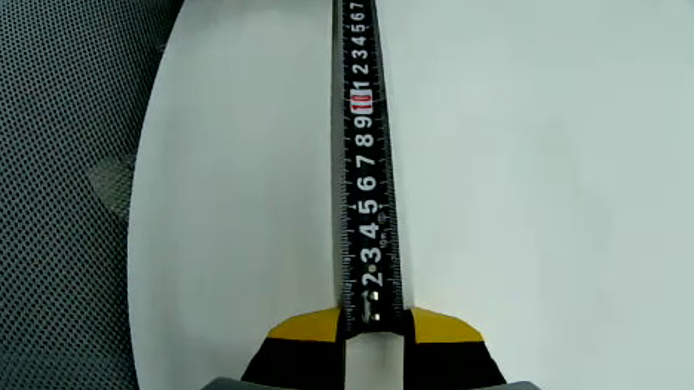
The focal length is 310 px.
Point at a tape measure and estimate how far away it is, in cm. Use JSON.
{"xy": [369, 264], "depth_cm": 11.3}
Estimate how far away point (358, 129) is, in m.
0.13
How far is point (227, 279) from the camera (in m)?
0.13
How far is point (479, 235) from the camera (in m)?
0.14
